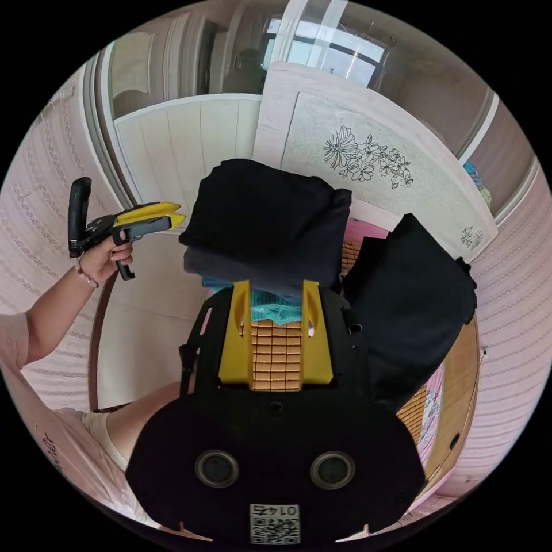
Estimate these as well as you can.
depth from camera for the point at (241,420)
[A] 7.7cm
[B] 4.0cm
B
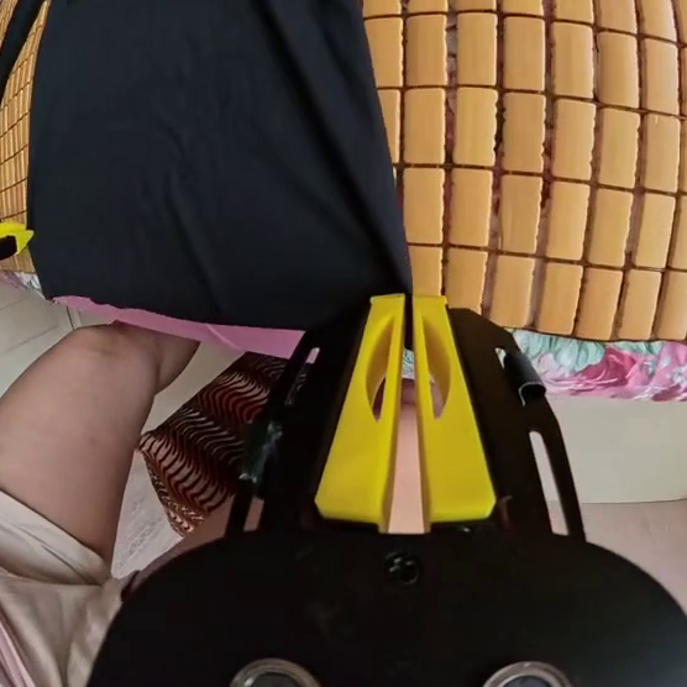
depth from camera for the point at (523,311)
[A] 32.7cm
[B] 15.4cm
B
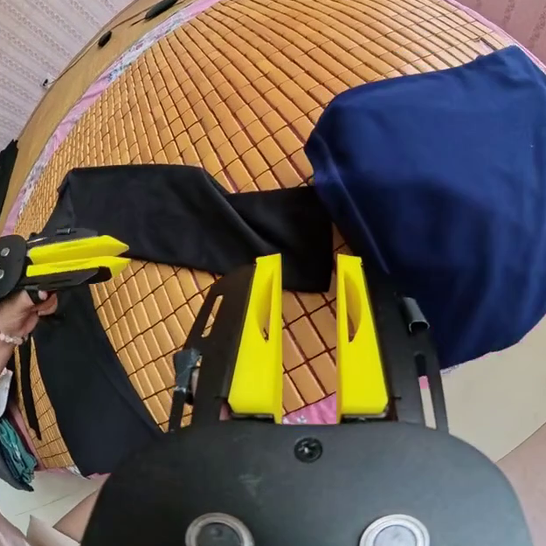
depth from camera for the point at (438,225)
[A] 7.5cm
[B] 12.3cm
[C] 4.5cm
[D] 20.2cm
B
